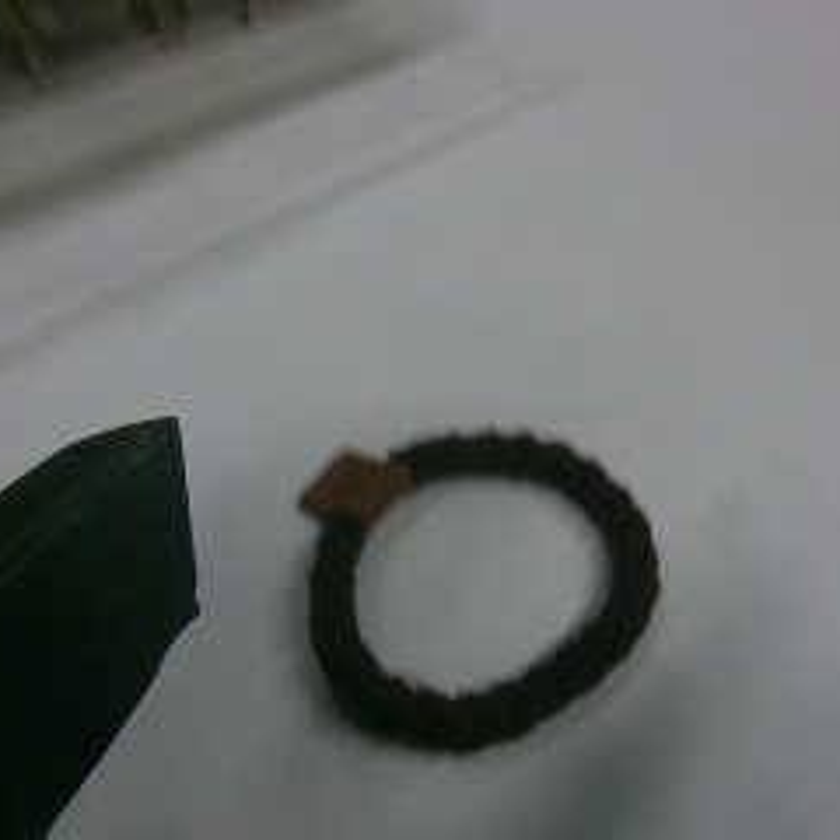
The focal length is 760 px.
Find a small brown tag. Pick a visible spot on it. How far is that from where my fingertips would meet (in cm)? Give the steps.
Where the fingertips would meet: at (551, 470), depth ≈ 11.4 cm
Small brown tag: at (358, 484), depth ≈ 14.8 cm
Ahead = object depth − fingertip depth = 14.8 − 11.4 = 3.4 cm
Right of the fingertips ≈ -3.4 cm
Down from the fingertips ≈ 0.5 cm
Total distance = √(ahead² + right² + down²) = √(3.4² + (-3.4)² + 0.5²) = 4.8 cm
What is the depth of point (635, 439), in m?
0.16
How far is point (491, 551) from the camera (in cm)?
14.4
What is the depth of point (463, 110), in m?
0.22
